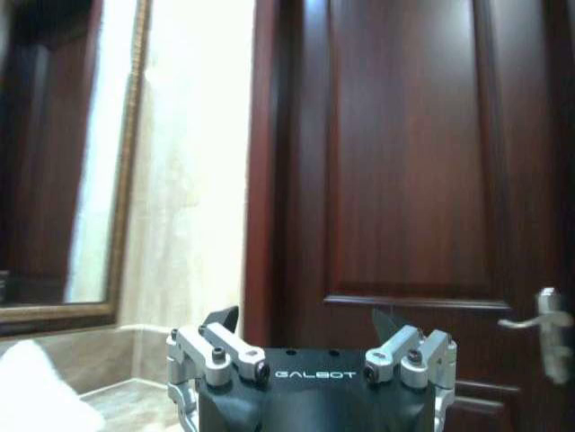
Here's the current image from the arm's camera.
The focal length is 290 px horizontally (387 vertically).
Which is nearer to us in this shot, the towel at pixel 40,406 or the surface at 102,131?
towel at pixel 40,406
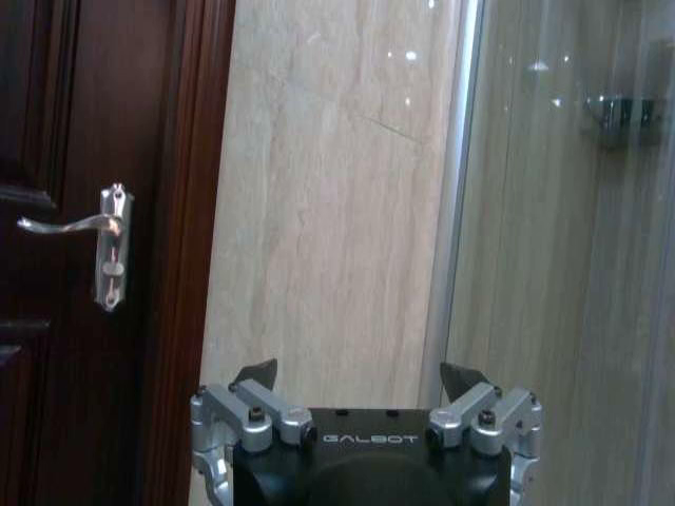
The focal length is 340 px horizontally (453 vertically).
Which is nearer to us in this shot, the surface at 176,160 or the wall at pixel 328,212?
surface at 176,160
